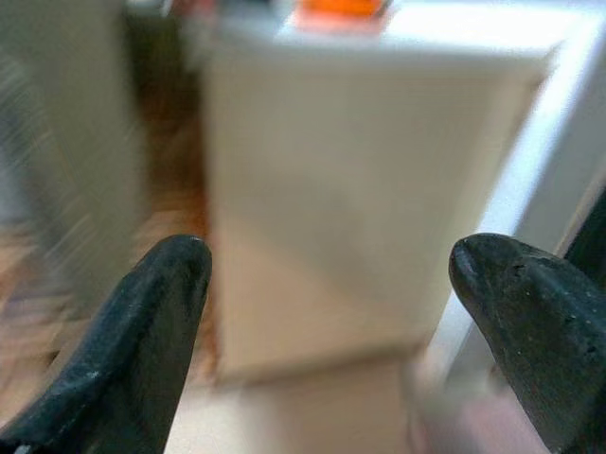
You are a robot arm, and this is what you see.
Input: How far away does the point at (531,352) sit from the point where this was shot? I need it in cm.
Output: 7.4cm.
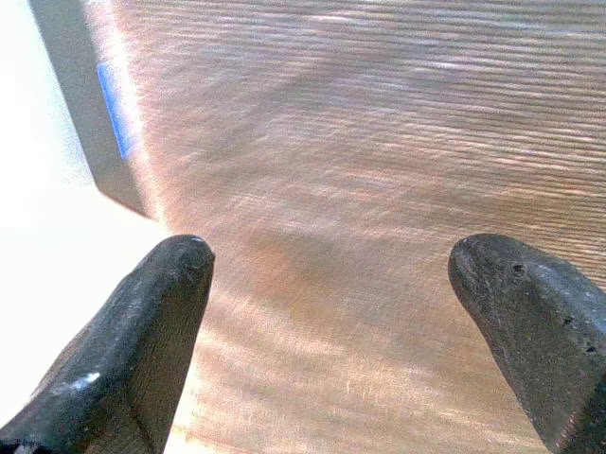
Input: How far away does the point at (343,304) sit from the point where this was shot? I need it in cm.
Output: 15.2cm.
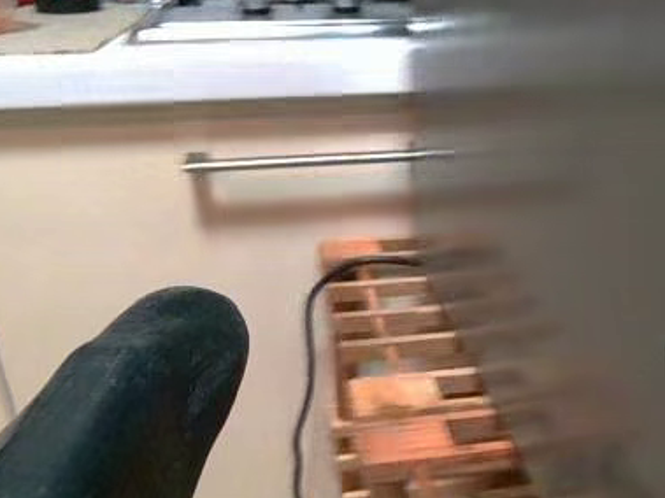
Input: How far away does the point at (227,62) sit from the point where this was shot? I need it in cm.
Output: 55.9cm.
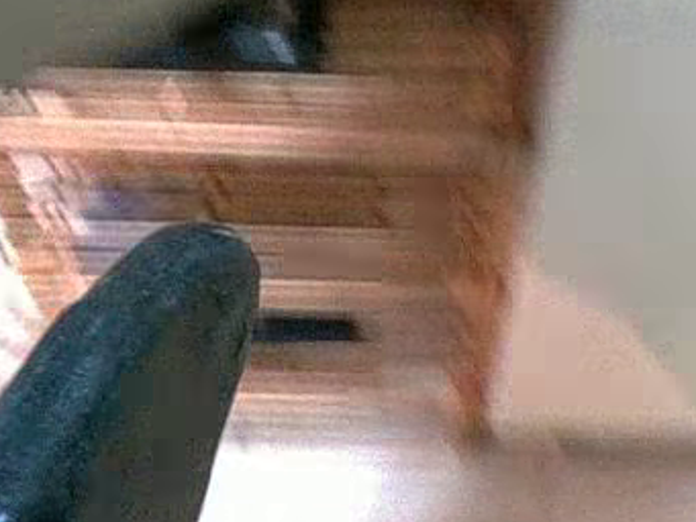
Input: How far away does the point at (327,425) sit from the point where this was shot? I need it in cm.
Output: 96.5cm.
